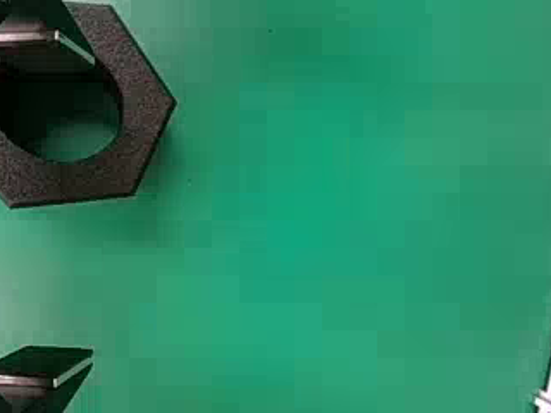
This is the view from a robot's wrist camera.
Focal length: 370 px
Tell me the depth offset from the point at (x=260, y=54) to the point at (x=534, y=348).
It's 12.9 centimetres farther away.
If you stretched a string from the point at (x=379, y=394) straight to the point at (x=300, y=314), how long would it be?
Around 11.3 centimetres.
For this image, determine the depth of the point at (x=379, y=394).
Maybe 32.2 centimetres.
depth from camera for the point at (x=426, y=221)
Somewhere near 32.8 centimetres.
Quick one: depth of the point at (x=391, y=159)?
It's 31.0 centimetres away.
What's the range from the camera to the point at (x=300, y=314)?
Its depth is about 28.9 centimetres.
